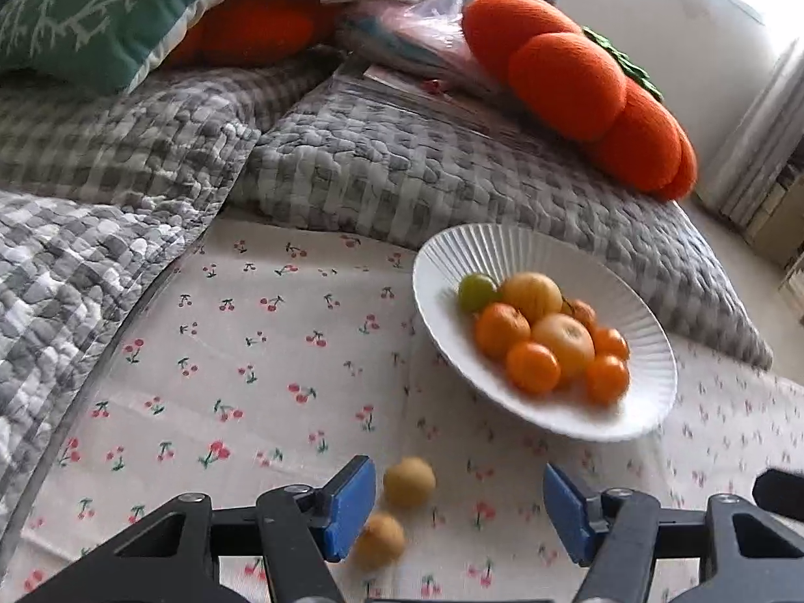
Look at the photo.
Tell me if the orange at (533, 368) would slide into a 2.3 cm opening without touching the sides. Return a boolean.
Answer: False
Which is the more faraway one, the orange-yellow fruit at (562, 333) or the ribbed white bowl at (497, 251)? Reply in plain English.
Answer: The ribbed white bowl is further away.
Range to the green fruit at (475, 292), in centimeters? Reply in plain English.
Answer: Approximately 33.3 cm.
